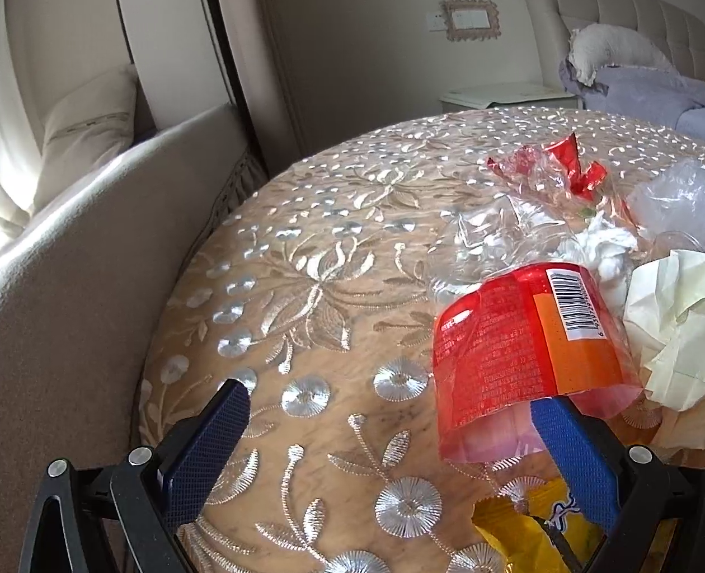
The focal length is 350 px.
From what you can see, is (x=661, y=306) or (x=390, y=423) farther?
(x=390, y=423)

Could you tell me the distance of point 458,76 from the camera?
3.994ft

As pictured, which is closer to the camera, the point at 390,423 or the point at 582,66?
the point at 390,423

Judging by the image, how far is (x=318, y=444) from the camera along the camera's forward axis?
0.14 meters

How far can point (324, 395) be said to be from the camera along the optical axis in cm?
15.7

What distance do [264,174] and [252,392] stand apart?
31.46 inches

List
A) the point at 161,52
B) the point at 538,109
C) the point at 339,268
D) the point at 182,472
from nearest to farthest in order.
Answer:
the point at 182,472 < the point at 339,268 < the point at 538,109 < the point at 161,52

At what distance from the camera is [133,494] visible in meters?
0.05

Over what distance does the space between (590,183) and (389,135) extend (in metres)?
0.33

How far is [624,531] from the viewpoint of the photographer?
0.04m

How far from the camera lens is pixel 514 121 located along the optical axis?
1.420 ft

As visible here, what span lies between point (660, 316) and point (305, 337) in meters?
0.17

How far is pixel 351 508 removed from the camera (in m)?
0.11

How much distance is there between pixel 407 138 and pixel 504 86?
3.689 feet

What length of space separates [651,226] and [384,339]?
185 millimetres

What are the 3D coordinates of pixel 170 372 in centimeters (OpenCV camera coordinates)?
(-11.8, 5.4, 19.4)

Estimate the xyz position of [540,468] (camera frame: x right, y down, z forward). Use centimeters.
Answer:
(6.9, 6.8, 10.2)

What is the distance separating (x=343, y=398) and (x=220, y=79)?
3.075ft

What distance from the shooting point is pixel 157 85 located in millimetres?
731

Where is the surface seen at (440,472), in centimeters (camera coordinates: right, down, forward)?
(3.2, 7.1, 11.4)

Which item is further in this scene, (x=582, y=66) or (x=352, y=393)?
(x=582, y=66)

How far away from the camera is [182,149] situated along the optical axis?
0.41 m

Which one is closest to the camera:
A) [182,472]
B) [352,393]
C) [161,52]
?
[182,472]
